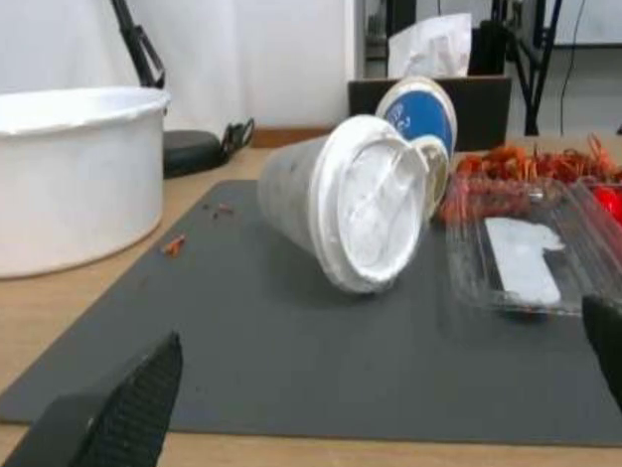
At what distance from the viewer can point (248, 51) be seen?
2.562 feet

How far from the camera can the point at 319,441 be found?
217mm

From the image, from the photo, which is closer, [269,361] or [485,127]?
[269,361]

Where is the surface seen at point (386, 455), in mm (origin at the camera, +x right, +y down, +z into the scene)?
(33, 74, 206)

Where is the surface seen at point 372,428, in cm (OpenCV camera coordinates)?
(2.9, 6.9, 22.0)

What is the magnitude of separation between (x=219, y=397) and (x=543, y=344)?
183 mm

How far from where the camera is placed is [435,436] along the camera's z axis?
0.211 metres

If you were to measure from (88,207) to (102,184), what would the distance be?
0.018 meters

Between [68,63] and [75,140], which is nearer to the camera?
[75,140]

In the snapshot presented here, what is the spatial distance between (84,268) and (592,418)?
15.06 inches

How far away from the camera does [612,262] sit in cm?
29.7

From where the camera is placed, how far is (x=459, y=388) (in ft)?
0.789

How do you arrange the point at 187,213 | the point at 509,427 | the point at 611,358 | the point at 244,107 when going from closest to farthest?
the point at 611,358
the point at 509,427
the point at 187,213
the point at 244,107

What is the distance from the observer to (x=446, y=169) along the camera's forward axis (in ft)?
1.410

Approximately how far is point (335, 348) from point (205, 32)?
0.639 meters

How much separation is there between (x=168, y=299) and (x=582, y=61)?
2821mm

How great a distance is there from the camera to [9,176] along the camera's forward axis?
0.368 meters

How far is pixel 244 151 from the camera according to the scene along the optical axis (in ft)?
2.559

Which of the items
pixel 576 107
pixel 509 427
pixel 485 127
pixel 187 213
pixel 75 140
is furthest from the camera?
pixel 576 107

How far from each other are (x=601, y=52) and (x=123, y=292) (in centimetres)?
287.1

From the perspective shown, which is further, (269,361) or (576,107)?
(576,107)

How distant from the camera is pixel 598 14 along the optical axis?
7.744ft

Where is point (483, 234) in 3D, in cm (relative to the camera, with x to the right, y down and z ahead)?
(13.2, 0.1, 36.4)
